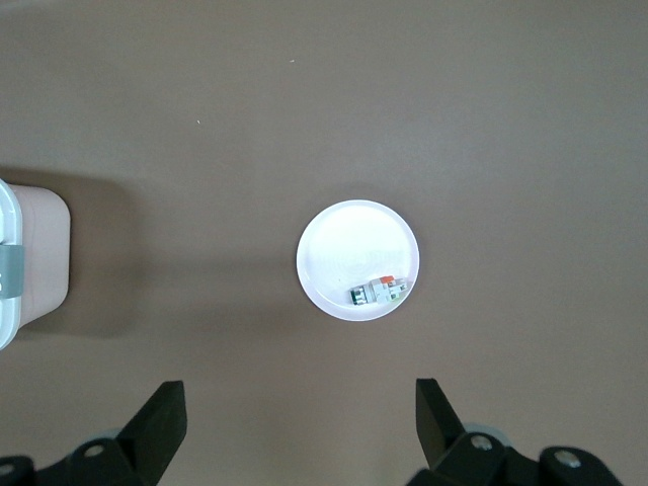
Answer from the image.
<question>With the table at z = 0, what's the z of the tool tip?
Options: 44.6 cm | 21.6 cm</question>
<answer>44.6 cm</answer>
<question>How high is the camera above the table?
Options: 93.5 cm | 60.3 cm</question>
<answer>60.3 cm</answer>
